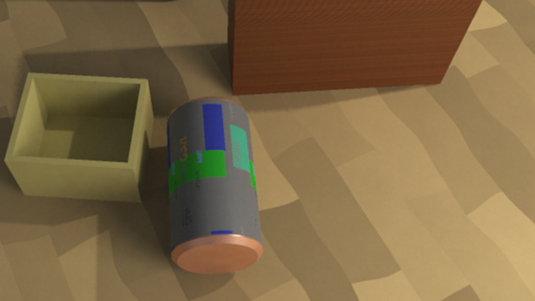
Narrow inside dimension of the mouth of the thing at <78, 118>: 7.3 cm
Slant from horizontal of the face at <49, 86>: 90°
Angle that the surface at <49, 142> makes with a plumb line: 90°
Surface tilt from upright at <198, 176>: 72°
